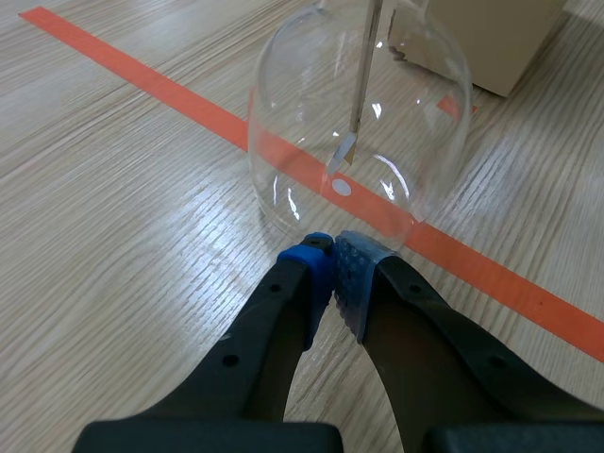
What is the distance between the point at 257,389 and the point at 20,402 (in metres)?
0.124

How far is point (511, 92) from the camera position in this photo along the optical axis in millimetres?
265

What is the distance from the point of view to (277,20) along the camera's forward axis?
0.305 m

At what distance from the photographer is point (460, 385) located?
80mm

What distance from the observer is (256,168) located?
0.205 m

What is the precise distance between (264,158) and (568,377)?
17.8 cm

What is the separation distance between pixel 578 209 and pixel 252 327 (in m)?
0.206

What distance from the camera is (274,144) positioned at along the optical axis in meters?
0.217

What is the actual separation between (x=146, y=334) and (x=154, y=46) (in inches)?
8.71

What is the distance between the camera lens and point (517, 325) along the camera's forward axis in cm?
16.7

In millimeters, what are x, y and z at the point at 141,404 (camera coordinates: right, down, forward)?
(-63, 66, 142)

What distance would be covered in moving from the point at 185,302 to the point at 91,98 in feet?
0.535

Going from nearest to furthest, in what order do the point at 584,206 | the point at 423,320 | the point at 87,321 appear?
the point at 423,320 < the point at 87,321 < the point at 584,206

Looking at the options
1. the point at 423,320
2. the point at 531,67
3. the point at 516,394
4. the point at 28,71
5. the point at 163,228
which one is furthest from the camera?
the point at 531,67

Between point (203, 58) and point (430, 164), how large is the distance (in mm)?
180

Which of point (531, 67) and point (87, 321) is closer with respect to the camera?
point (87, 321)

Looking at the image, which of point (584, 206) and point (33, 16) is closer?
point (584, 206)

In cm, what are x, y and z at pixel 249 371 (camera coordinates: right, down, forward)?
(-1.2, 2.9, 7.7)

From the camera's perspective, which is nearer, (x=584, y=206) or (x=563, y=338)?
(x=563, y=338)

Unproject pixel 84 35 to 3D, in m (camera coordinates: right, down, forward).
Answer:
(-0.167, -0.151, 0.278)

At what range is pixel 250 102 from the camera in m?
0.244

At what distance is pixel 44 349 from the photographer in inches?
5.97

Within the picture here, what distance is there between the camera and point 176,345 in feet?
0.508
